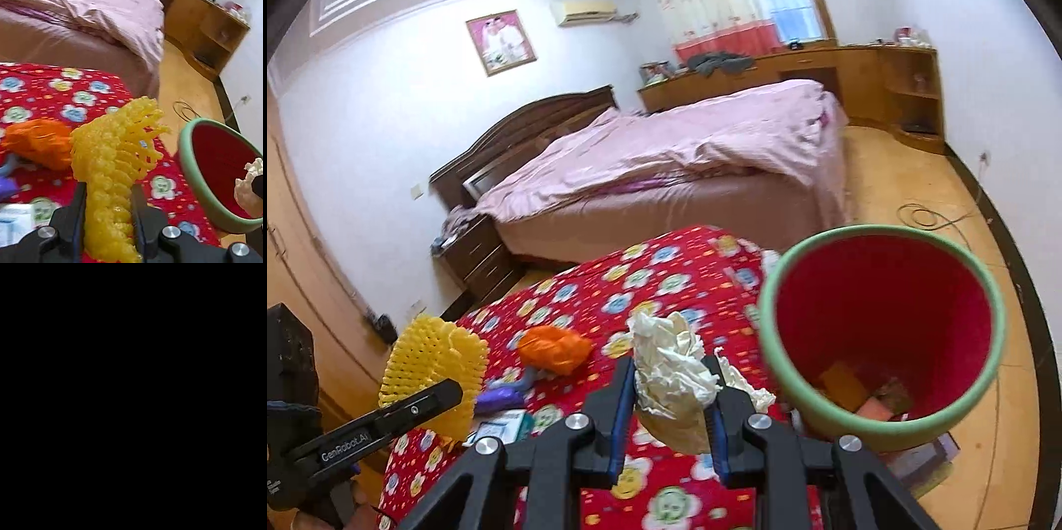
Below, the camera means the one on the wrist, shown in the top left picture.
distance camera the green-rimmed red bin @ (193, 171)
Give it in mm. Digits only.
337
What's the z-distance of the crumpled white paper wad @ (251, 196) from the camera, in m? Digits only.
0.188
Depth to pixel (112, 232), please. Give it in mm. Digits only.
84
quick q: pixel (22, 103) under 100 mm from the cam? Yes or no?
no
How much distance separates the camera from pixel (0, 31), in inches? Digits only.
32.2
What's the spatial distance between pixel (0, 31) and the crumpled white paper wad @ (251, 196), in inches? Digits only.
41.9
